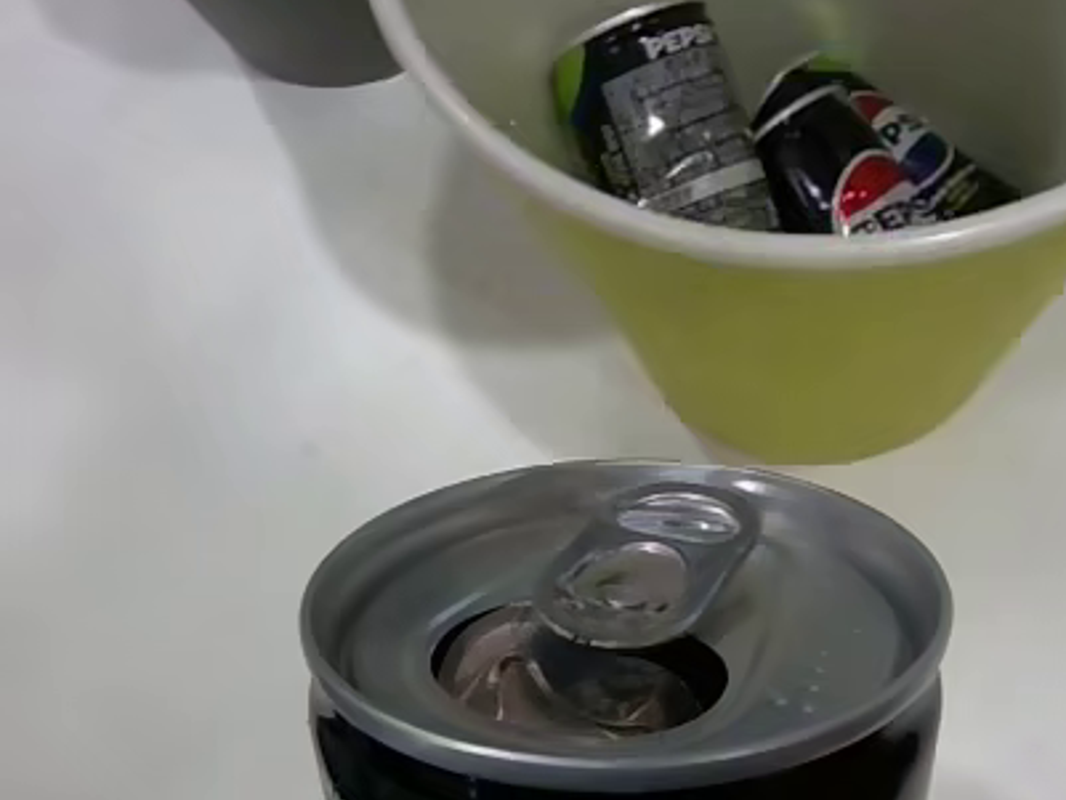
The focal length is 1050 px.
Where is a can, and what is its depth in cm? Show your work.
Location: (663, 110)
Endpoints: (584, 161), (739, 106)
Size in pixels = √((739 − 584)² + (161 − 106)²) = 164 px
Physical size ≈ 4.9 cm
Depth = focal length × physical size ÷ size in pixels = 1050 × 4.9 ÷ 164 = 31.4 cm
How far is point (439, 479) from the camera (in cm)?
43.1
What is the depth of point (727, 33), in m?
0.384
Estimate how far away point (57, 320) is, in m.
0.474
